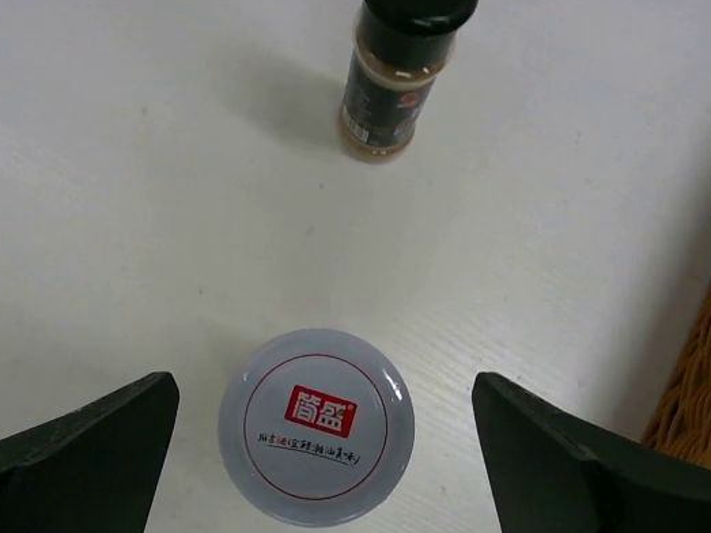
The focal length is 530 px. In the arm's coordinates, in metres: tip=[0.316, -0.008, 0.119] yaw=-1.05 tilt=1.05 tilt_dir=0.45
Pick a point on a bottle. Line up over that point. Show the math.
Bottle: at (405, 30)
Where the gripper would land: (318, 388)
Error right in the picture ≈ 0.028 m
Error up in the picture ≈ 0.120 m
Picture right, in the arm's axes = (cos(yaw), sin(yaw)) = (cos(-1.05), sin(-1.05)) = (0.498, -0.867)
Picture up, in the arm's axes = (-sin(yaw), cos(yaw)) = (0.867, 0.498)
Move = error right · picture right + error up · picture up = 0.028 · (0.498, -0.867) + 0.120 · (0.867, 0.498) = (0.118, 0.035) m
Goal = tip + move = (0.316, -0.008) + (0.118, 0.035) = (0.434, 0.027) m
Distance to move = √(0.118² + 0.035²) = 0.123 m
Lined up to begin with (within 0.02 m)? 0.123 ≥ 0.02, so no
